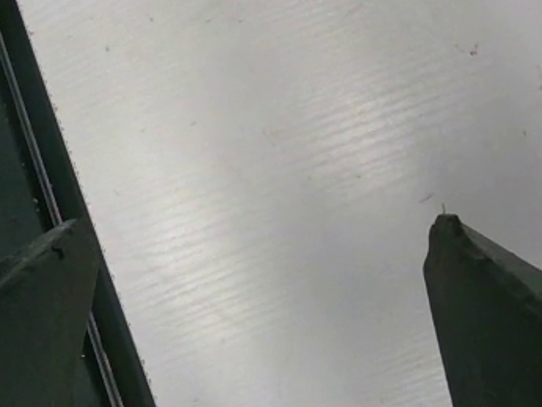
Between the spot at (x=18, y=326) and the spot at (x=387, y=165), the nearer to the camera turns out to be the spot at (x=18, y=326).
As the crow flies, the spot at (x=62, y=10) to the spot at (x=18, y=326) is 29.9cm.
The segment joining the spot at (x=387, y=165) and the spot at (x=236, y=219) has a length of 8.0cm.
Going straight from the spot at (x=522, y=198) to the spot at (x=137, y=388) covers 21.8cm.
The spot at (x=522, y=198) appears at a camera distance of 31.9cm.
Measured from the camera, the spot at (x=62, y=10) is 36.4cm away.
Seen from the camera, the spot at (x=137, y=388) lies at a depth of 36.4cm.
